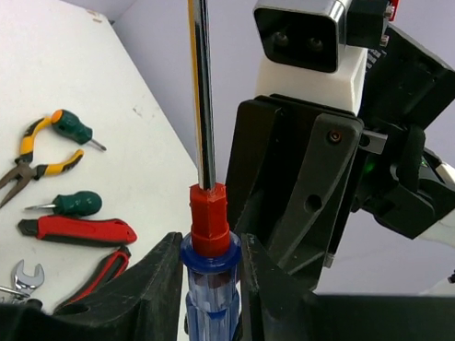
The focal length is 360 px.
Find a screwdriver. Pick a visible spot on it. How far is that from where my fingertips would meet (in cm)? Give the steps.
Where the fingertips would meet: at (210, 241), depth ≈ 14.9 cm
Screwdriver: at (67, 123), depth ≈ 50.5 cm
Forward = object depth - fingertip depth = 50.5 - 14.9 = 35.6 cm
Right of the fingertips ≈ -21.5 cm
Down from the fingertips ≈ -12.6 cm
Total distance = sqrt(forward^2 + right^2 + down^2) = sqrt(35.6^2 + (-21.5)^2 + (-12.6)^2) = 43.5 cm
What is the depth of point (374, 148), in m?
0.186
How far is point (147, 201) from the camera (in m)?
0.610
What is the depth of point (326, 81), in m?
0.172
